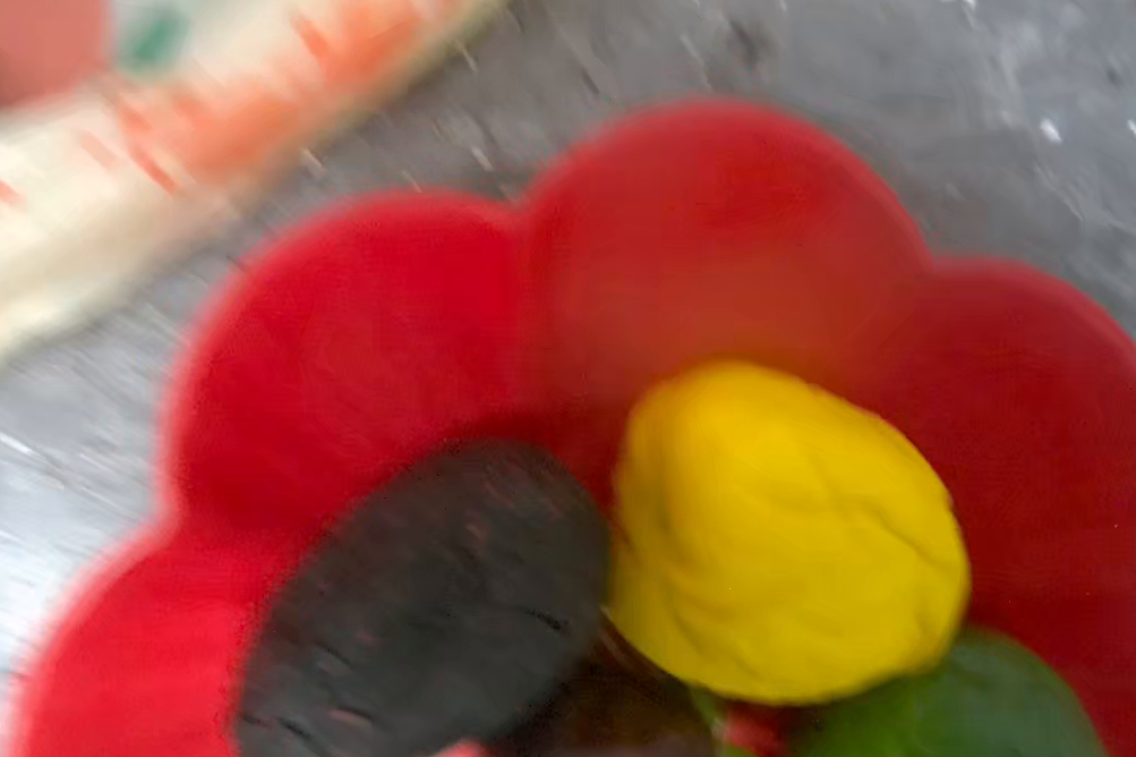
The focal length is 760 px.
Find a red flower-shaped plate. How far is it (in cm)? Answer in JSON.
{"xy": [429, 320], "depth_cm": 16.4}
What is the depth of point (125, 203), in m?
0.13
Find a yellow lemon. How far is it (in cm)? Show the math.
Location: (792, 564)
Edge pixels: (620, 525), (963, 544)
Apparent size = sqrt((963 - 620)^2 + (544 - 525)^2) = 344 px
Physical size ≈ 6.7 cm
Depth = focal length * physical size / apparent size = 760 * 6.7 / 344 = 14.8 cm
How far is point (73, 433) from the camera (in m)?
0.19
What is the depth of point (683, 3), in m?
0.21
